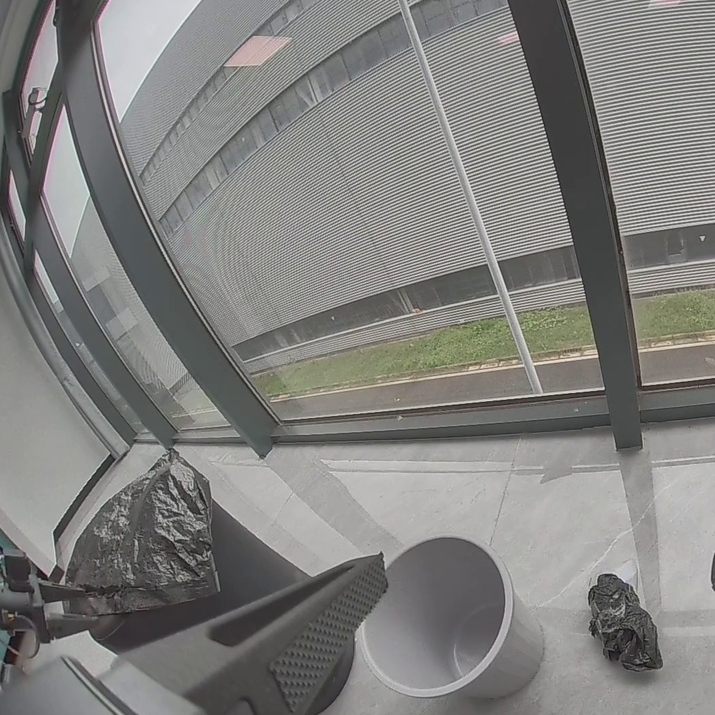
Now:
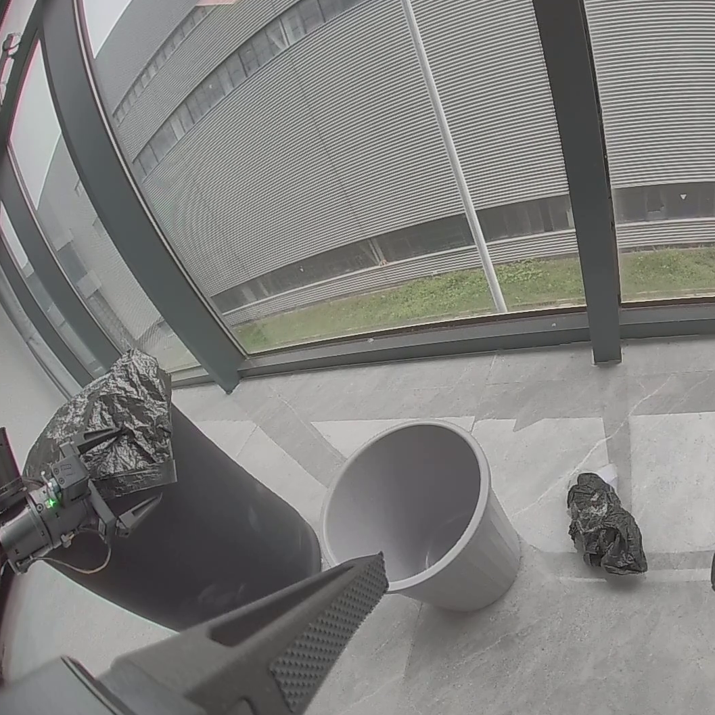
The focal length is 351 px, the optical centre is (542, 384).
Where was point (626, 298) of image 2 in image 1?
[646, 378]
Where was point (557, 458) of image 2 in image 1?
[579, 550]
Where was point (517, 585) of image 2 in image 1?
[540, 675]
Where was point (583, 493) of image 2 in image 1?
[603, 594]
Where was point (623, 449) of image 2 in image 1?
[643, 542]
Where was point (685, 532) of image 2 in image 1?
[701, 627]
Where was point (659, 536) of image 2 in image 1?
[676, 631]
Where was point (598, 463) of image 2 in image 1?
[619, 558]
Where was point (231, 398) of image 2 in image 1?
[264, 464]
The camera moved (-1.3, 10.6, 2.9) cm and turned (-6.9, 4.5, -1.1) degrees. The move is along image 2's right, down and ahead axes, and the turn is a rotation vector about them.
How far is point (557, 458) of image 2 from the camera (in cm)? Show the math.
Same point in image 1: (579, 550)
Lens distortion: too large to triangulate
Depth: about 65.3 cm
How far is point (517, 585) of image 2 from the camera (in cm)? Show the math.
Same point in image 1: (540, 675)
Lens distortion: too large to triangulate
Depth: about 50.5 cm
